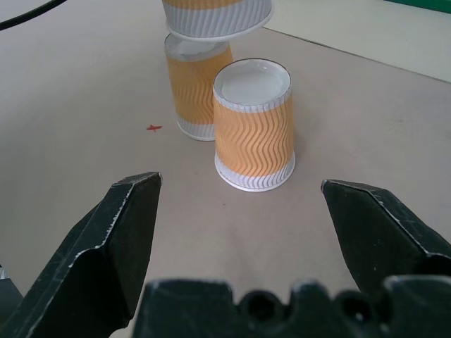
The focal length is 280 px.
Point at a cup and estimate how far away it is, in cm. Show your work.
Location: (254, 158)
Edges: (252, 59), (255, 191)
Span in the image = sqrt((255 - 252)**2 + (191 - 59)**2) = 132 px
True span ~ 10.5 cm
Distance from the camera = focal length * true span / span in the image = 280 * 10.5 / 132 = 22.3 cm
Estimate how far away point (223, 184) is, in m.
0.24
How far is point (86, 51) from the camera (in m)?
0.42
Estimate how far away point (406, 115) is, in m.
0.27
